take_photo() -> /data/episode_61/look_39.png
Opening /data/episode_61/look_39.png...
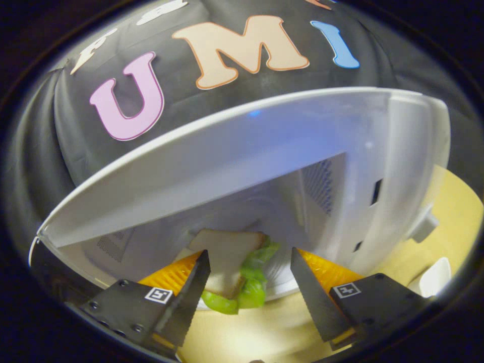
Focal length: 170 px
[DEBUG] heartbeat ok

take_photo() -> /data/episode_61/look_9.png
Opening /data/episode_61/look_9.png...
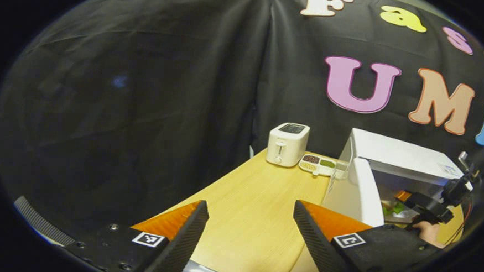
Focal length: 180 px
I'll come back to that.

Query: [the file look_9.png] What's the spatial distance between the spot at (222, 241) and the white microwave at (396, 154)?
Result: Best guess: 0.479 m.
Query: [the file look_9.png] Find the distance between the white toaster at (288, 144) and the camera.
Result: That's 0.630 m.
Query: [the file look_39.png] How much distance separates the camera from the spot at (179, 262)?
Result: It's about 0.108 m away.
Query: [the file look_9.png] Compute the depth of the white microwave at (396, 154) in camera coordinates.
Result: That's 0.316 m.
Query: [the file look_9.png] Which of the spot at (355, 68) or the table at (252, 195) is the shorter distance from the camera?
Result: The table at (252, 195), it seems.
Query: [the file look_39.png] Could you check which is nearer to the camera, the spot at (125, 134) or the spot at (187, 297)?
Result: The closer one is the spot at (187, 297).
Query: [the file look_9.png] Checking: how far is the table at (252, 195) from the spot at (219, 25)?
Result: Best guess: 0.720 m.
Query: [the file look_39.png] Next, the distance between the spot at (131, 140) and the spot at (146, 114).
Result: About 0.108 m.
